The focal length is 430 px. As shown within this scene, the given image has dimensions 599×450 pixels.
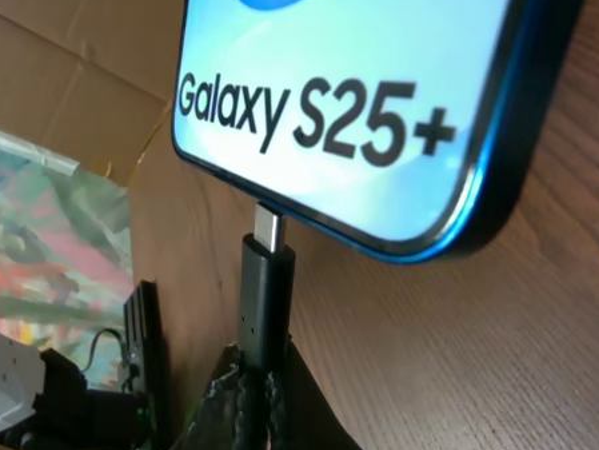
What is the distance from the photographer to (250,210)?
488 mm

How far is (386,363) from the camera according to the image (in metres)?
0.300

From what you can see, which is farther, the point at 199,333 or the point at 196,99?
the point at 199,333

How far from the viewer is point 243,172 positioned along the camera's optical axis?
2.84 inches

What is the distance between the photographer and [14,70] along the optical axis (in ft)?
2.263

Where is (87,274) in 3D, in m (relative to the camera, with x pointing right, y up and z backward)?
(-0.522, -0.122, -1.011)

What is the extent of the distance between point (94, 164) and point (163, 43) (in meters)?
0.284

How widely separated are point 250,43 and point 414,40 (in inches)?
1.18

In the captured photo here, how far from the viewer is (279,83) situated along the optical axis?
0.212ft

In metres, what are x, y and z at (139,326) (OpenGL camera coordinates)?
(-0.213, -0.135, -0.555)

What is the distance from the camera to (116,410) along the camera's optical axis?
43.1 cm

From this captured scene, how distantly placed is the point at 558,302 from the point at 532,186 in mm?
69

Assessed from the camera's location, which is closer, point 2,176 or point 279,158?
point 279,158

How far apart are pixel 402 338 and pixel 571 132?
15.8 cm

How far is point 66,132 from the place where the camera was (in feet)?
2.578

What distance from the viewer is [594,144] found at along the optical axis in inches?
10.01

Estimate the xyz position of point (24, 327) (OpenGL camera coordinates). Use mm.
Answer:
(-713, -268, -1043)

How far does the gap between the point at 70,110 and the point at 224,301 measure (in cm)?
54.7

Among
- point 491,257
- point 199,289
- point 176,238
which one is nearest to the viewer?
point 491,257

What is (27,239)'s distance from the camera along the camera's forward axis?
2.945 feet

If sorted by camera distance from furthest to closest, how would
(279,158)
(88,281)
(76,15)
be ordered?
(88,281) > (76,15) > (279,158)

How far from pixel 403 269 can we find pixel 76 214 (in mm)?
818

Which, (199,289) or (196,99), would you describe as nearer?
(196,99)
